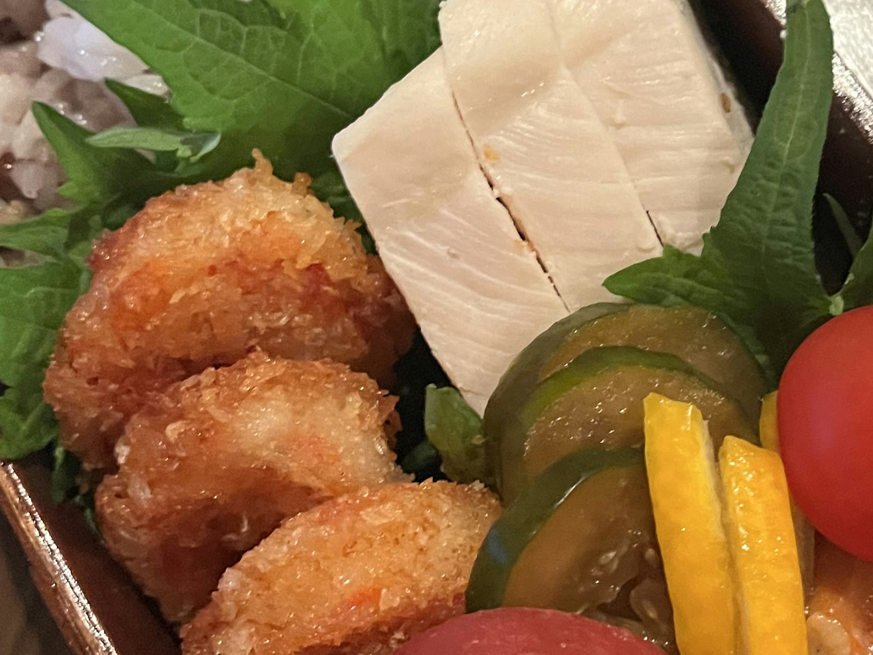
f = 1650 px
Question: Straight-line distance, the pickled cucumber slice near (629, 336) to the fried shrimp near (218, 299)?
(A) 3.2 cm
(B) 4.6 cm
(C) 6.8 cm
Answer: B

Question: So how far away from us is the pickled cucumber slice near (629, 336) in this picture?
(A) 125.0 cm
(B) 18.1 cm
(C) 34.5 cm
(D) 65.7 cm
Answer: B

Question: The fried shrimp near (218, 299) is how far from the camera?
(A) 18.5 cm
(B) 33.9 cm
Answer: A

